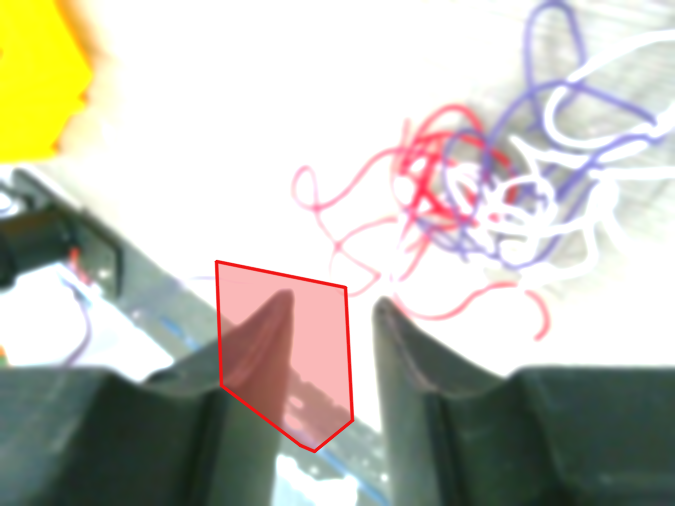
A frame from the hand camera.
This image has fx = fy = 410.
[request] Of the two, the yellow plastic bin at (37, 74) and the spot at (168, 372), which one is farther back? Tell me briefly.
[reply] The yellow plastic bin at (37, 74) is farther.
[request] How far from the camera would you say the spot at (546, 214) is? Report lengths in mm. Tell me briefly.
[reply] About 184 mm from the camera.
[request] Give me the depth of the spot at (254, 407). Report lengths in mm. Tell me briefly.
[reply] Roughly 86 mm.
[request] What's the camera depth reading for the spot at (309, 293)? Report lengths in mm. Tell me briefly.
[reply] Looks like 285 mm.
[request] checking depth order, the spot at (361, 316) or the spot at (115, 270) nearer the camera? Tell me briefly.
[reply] The spot at (361, 316), it seems.
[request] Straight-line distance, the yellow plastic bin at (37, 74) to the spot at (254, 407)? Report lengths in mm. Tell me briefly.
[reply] Around 333 mm.
